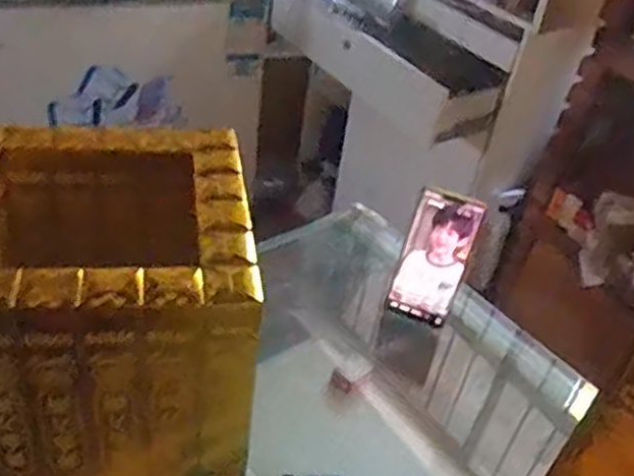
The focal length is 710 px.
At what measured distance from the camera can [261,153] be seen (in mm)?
1987

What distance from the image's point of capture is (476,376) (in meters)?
0.950

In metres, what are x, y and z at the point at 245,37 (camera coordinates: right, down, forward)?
(-0.169, -0.472, 1.689)

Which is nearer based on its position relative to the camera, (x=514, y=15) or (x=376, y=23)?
(x=514, y=15)

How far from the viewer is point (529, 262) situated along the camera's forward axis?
1.750m

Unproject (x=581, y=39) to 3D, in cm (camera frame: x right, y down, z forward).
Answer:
(53.7, -40.3, 149.0)

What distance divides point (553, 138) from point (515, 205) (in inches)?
7.30

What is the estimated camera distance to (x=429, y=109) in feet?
5.177

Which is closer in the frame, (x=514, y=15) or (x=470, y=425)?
(x=470, y=425)

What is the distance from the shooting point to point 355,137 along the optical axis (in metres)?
1.842

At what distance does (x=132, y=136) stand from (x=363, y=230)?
39.8cm

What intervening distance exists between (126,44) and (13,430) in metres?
1.261

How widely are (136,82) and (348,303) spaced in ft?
3.076

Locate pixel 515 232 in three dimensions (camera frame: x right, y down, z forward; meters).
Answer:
(0.485, -0.012, 1.759)

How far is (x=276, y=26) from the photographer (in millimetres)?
1782

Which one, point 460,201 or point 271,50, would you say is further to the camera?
point 271,50

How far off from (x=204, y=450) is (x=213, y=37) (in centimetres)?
126.3

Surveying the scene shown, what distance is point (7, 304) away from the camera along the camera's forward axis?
0.456m

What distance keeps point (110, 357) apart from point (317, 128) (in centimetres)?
157.8

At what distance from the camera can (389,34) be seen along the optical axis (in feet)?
5.617

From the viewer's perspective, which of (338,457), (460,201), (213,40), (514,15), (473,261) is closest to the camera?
(460,201)

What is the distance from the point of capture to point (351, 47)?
1.675m

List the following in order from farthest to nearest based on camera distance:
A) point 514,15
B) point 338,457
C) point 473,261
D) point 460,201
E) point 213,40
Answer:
1. point 473,261
2. point 213,40
3. point 514,15
4. point 338,457
5. point 460,201
